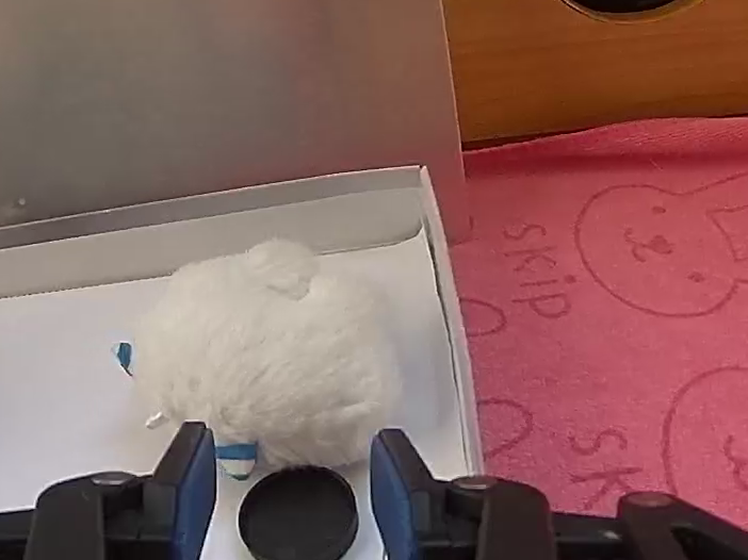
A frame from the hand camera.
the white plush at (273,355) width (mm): 82
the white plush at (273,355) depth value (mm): 223
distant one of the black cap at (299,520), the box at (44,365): box
